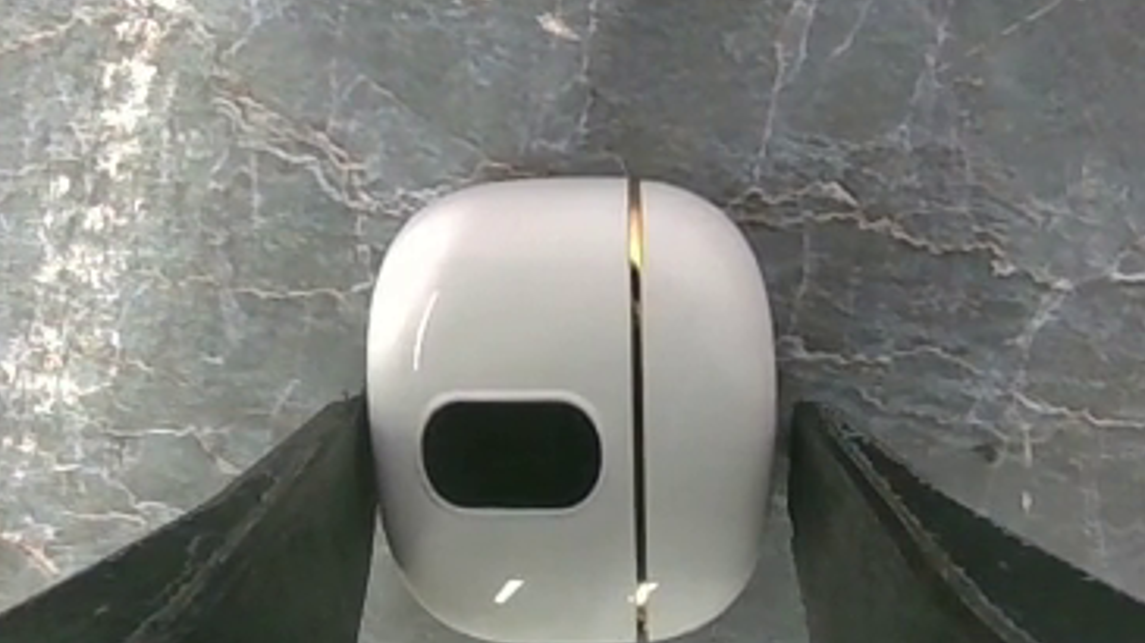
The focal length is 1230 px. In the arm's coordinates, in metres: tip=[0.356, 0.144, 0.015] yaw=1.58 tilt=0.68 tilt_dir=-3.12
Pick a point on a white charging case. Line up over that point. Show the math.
White charging case: at (575, 396)
Going straight down, the gripper lands at: (584, 430)
Error right in the picture: about -0.001 m
Error up in the picture: about 0.010 m
Picture right, in the arm's axes = (cos(yaw), sin(yaw)) = (cos(1.58), sin(1.58)) = (-0.009, 1.000)
Picture up, in the arm's axes = (-sin(yaw), cos(yaw)) = (-1.000, -0.009)
Move = error right * picture right + error up * picture up = -0.001 * (-0.009, 1.000) + 0.010 * (-1.000, -0.009) = (-0.010, -0.001) m
Target = tip + move = (0.356, 0.144) + (-0.010, -0.001) = (0.346, 0.143) m
Distance to move = sqrt((-0.010)^2 + (-0.001)^2) = 0.010 m
Lined up before the move (within 0.02 m)? 0.010 < 0.02, so yes
